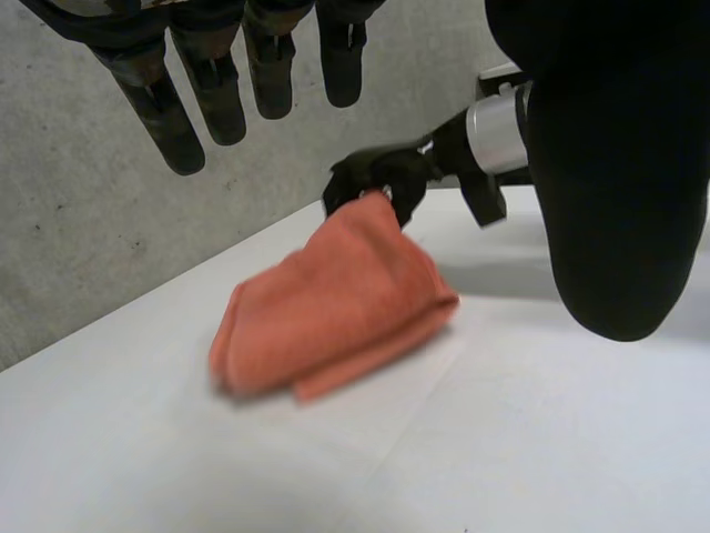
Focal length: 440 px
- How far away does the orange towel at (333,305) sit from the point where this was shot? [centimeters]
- approx. 37.2 cm
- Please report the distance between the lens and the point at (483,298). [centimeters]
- approx. 43.7 cm
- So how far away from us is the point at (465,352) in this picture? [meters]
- approx. 0.366 m
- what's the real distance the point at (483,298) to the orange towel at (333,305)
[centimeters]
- approx. 16.1 cm
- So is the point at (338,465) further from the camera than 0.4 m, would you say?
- no
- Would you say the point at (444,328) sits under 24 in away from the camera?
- yes
